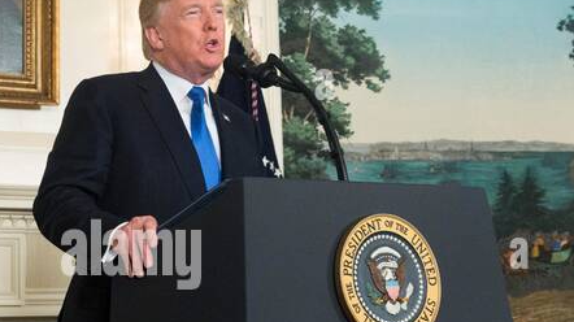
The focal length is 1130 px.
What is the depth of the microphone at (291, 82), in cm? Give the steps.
Opposite edges: (233, 40), (347, 180)
Real size across the view ≈ 35.4 cm
Size in the image = √((347 − 233)² + (180 − 40)²) = 181 px
Depth = focal length × real size ÷ size in the image = 1130 × 35.4 ÷ 181 = 221.0 cm
